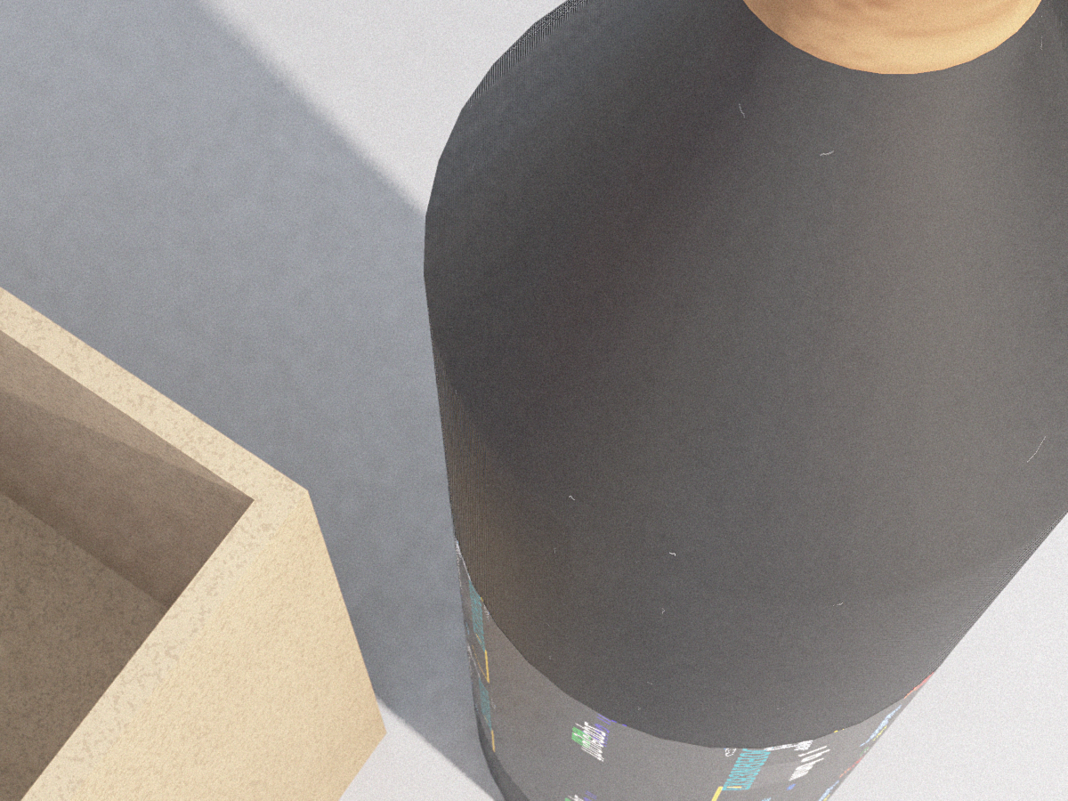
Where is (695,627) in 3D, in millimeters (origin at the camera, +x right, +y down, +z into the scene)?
(19, 27, 221)

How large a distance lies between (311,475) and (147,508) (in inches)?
4.64

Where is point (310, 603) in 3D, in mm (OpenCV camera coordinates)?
(-38, 34, 314)

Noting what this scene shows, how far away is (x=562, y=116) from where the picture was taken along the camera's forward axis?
195 millimetres

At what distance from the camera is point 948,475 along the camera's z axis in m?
0.197

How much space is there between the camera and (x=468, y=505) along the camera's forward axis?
25.1 centimetres

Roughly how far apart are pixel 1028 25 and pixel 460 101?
345mm

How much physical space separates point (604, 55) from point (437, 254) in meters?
0.039

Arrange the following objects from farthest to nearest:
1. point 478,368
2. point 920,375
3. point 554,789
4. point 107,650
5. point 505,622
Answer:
point 107,650 → point 554,789 → point 505,622 → point 478,368 → point 920,375

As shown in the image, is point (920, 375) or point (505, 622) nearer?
point (920, 375)

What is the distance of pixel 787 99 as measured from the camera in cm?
16.6

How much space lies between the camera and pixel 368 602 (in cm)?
44.7

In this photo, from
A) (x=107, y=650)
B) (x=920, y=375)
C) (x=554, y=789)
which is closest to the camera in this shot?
(x=920, y=375)

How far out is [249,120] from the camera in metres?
0.496

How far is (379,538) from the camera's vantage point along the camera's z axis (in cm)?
45.3

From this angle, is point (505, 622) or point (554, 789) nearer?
point (505, 622)

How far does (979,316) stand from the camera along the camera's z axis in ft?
0.605

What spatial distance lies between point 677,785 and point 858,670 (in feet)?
0.253

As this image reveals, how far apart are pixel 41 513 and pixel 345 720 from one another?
3.96 inches

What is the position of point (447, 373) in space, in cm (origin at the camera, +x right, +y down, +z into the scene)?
(-1.0, -0.3, 21.8)

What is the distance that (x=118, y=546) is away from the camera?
407 millimetres
